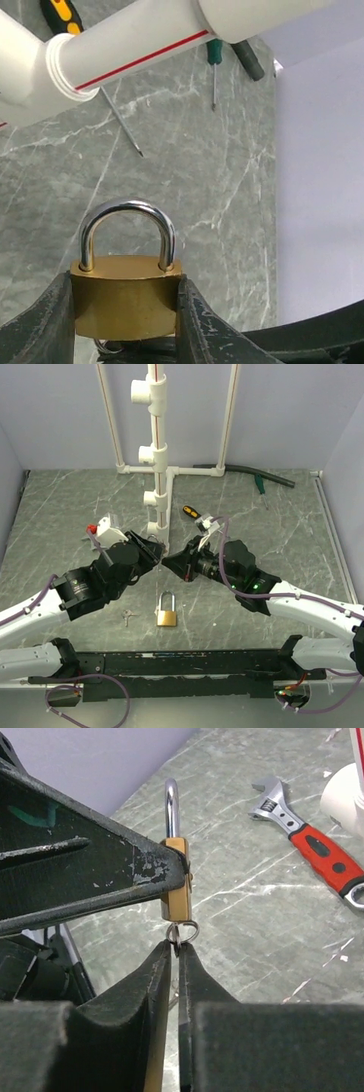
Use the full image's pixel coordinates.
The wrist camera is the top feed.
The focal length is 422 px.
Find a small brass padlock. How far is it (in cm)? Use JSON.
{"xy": [125, 310], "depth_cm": 13.4}
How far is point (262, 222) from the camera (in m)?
0.714
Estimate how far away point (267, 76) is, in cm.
78.5
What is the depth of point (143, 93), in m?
0.525
